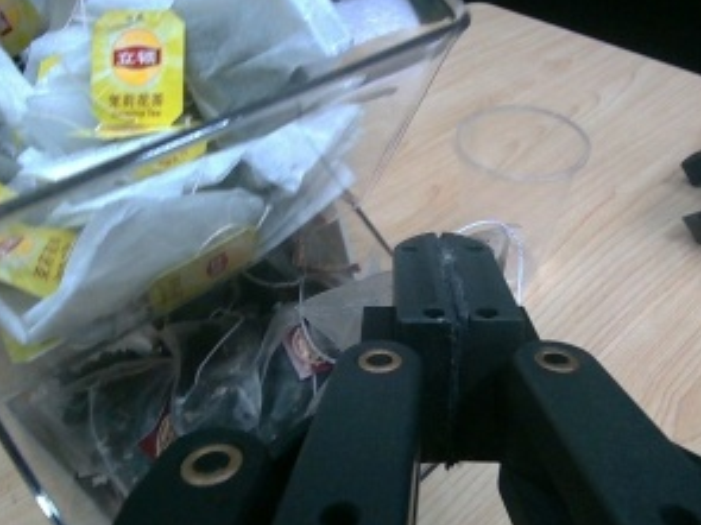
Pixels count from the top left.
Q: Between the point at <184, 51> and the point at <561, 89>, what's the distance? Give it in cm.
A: 43.5
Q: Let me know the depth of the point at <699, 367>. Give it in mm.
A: 266
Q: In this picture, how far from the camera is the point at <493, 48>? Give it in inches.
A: 22.0
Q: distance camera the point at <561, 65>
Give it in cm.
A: 52.0
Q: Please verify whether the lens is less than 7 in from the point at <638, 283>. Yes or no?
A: No.
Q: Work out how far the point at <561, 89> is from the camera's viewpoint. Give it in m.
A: 0.487
